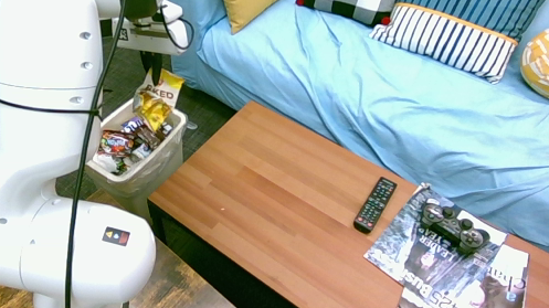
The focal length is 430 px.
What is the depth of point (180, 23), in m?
1.003
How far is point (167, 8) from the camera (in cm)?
99.0
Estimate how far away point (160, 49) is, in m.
1.028
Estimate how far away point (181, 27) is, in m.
1.003
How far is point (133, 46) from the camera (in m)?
1.067
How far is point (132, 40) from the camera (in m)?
1.059
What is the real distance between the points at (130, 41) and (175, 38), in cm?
13.7
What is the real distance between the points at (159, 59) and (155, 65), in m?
0.021
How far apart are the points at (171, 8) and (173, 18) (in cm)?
3.1
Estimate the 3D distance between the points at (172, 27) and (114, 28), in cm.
17.6
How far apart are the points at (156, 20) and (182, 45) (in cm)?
8.4
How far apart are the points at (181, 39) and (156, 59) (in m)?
0.096
